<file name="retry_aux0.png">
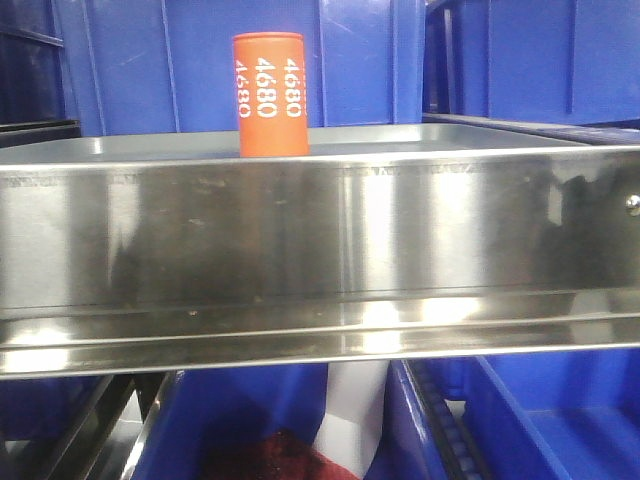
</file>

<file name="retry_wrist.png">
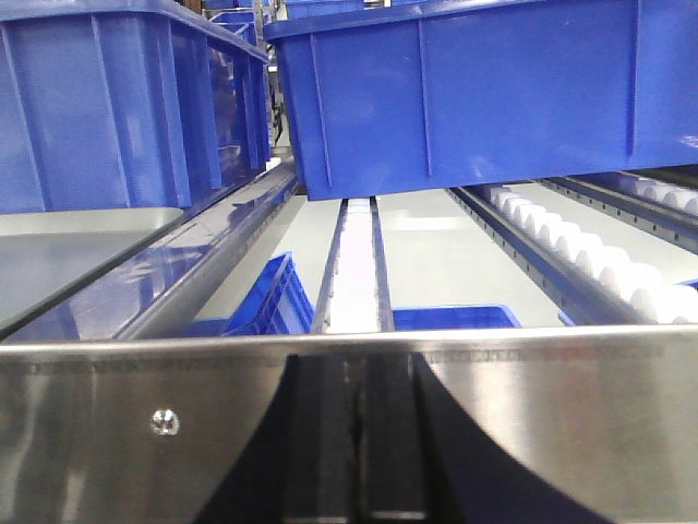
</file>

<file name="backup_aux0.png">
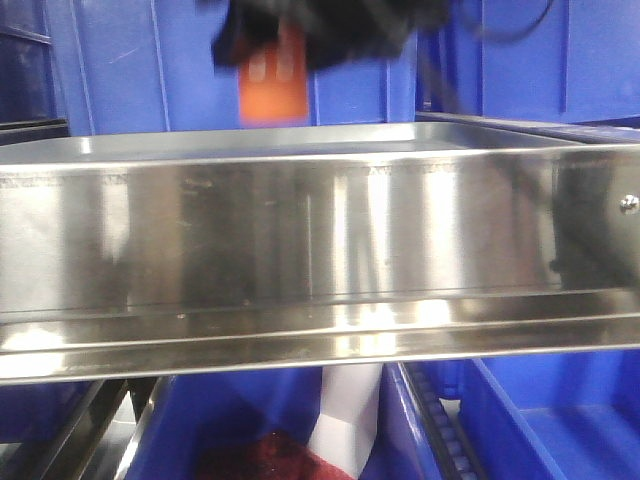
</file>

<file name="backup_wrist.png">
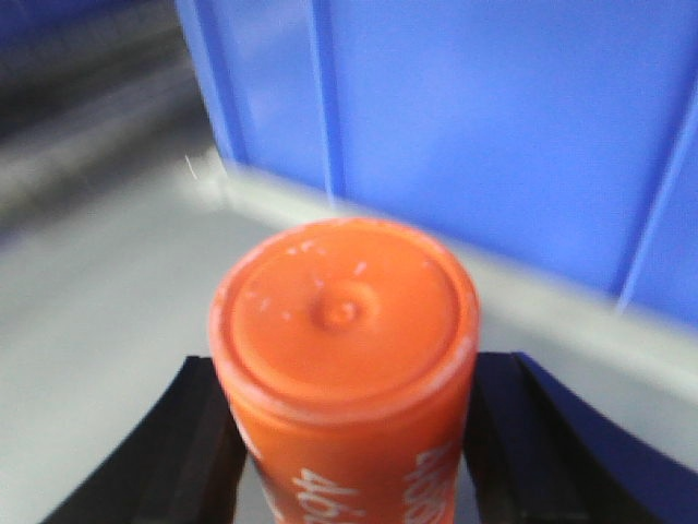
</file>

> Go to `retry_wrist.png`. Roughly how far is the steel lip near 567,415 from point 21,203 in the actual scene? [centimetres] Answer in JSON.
{"estimate_cm": 41.0}
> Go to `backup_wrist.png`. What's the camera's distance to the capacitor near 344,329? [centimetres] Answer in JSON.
{"estimate_cm": 8.1}
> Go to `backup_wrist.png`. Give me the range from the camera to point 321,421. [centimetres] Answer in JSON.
{"estimate_cm": 7.2}
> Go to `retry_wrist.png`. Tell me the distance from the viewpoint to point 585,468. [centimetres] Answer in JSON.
{"estimate_cm": 16.3}
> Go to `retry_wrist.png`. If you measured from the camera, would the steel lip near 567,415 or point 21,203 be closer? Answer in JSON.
{"estimate": "steel lip near 567,415"}
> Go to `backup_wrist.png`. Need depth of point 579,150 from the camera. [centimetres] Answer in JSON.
{"estimate_cm": 17.8}
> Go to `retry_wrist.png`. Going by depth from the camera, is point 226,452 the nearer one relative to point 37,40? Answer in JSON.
{"estimate": true}
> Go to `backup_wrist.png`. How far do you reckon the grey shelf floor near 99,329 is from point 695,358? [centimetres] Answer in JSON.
{"estimate_cm": 24.5}
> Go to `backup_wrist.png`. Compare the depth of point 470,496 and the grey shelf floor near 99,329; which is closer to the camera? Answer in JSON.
{"estimate": "point 470,496"}
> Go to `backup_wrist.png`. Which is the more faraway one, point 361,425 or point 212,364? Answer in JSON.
{"estimate": "point 212,364"}
